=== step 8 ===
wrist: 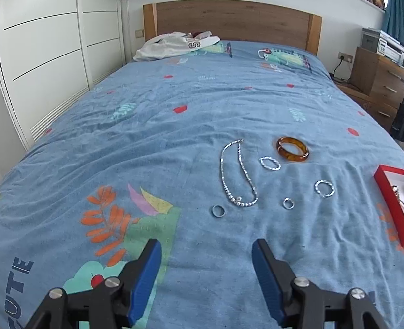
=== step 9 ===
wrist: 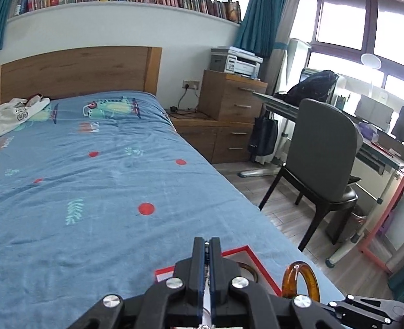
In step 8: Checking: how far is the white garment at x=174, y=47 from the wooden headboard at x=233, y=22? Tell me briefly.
It's about 63.4 centimeters.
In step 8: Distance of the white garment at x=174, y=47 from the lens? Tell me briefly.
It's roughly 126.2 centimeters from the lens.
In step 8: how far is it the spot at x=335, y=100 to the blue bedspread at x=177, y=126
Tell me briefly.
Roughly 75.4 centimeters in a straight line.
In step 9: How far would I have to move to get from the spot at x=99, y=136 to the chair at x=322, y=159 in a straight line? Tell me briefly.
That's roughly 109.8 centimeters.
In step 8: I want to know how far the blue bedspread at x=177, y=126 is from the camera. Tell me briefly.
47.4 centimeters or so.
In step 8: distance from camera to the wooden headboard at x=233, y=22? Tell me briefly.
143.2 centimeters.
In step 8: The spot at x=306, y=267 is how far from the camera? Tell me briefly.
Maybe 22.4 centimeters.
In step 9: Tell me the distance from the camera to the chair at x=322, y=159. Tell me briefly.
About 87.8 centimeters from the camera.
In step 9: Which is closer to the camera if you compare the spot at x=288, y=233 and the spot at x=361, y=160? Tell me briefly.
That's the spot at x=361, y=160.
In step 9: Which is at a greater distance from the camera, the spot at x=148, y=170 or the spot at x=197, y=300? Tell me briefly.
Farther: the spot at x=148, y=170
